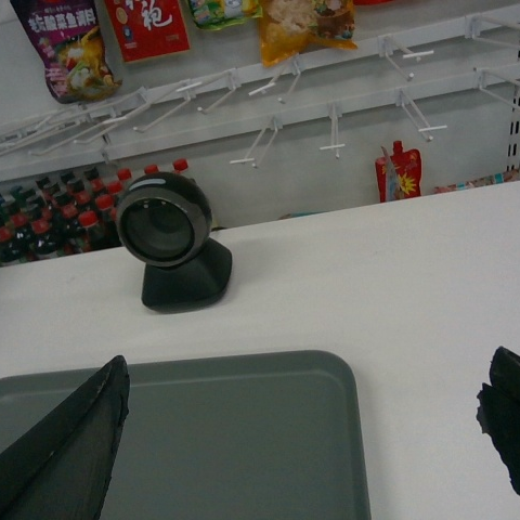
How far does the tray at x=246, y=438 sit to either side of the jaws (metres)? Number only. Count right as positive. -0.025
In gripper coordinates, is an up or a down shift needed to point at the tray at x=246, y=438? down
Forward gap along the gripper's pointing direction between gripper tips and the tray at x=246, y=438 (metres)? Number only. 0.132
